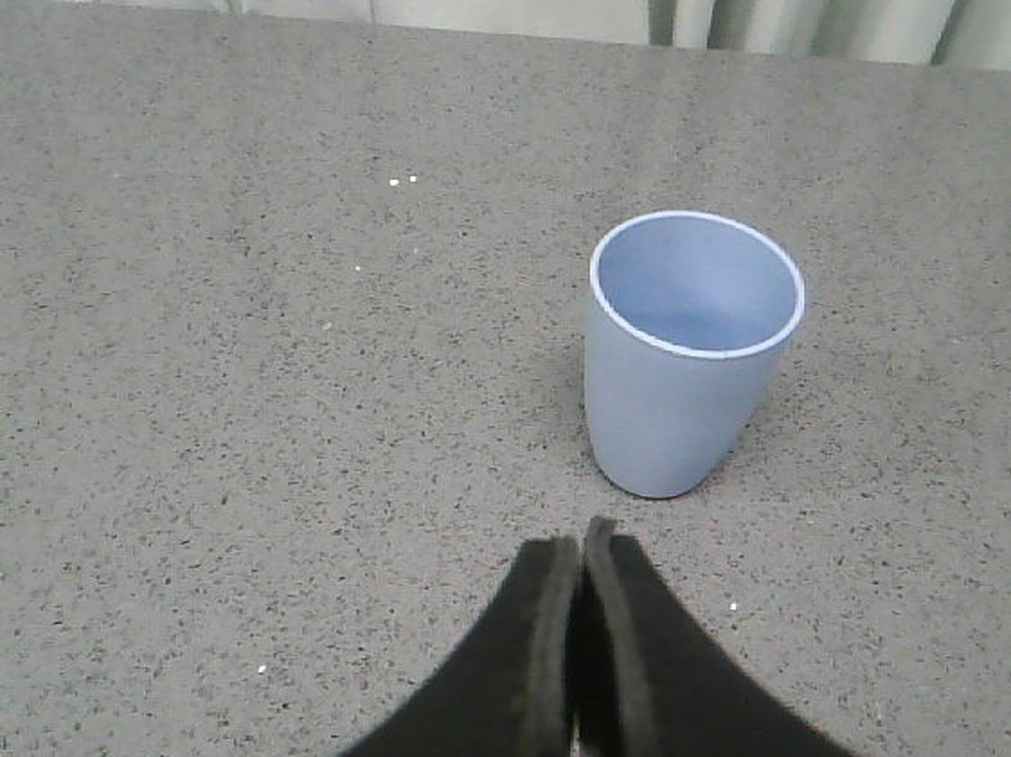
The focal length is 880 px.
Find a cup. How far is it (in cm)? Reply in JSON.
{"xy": [697, 297], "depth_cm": 36.7}
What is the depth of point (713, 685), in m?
0.081
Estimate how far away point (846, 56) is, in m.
0.682
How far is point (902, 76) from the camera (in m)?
0.641
